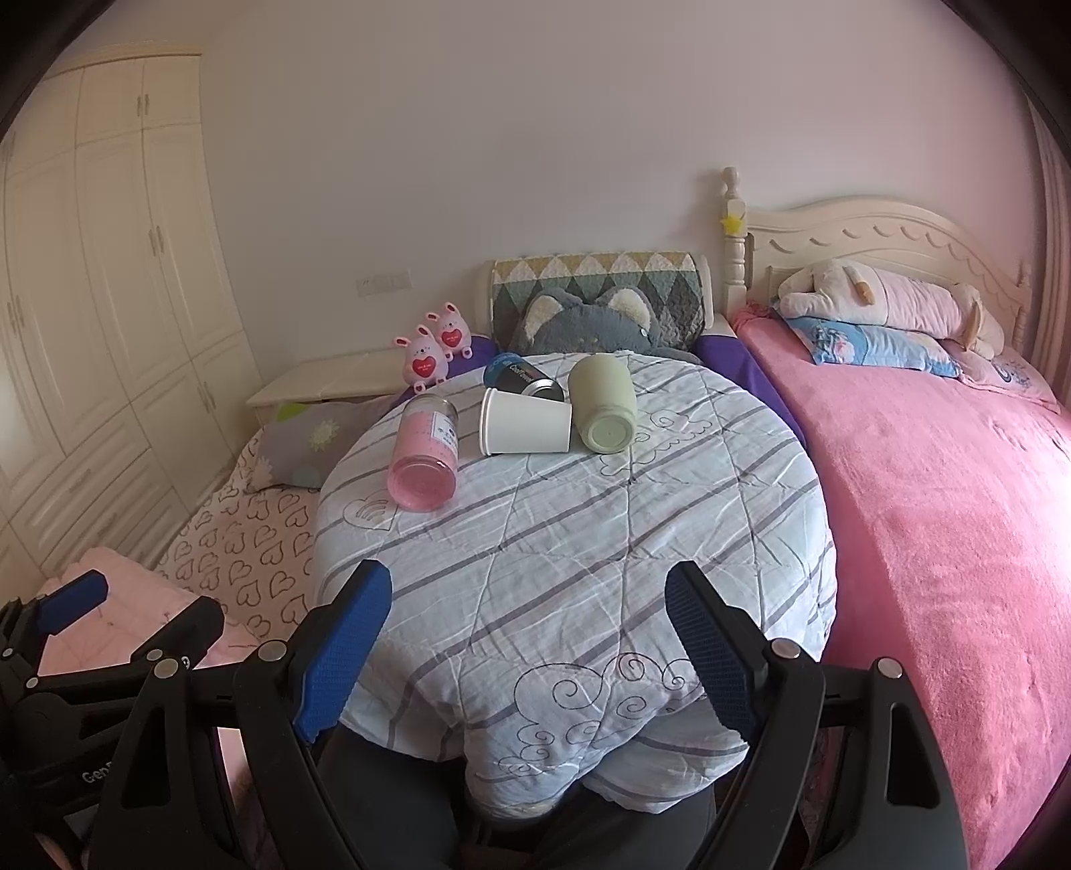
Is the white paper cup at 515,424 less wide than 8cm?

yes

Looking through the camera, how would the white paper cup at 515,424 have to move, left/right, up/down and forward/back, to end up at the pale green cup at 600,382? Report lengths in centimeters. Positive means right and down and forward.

(+9.1, -4.7, +1.3)

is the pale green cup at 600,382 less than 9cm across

yes

